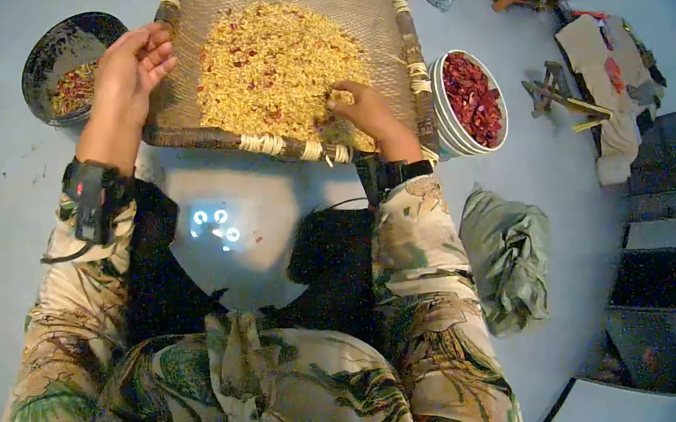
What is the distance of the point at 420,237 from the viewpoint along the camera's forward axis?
14.00 inches

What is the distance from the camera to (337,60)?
1.894ft

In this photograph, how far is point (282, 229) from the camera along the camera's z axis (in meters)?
0.824

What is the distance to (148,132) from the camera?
0.382 meters

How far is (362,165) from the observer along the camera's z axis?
43.5 cm

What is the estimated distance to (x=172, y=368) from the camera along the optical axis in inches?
7.55

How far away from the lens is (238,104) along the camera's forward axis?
50.3 cm

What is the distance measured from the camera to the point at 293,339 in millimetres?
269

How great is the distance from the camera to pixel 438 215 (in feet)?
1.186
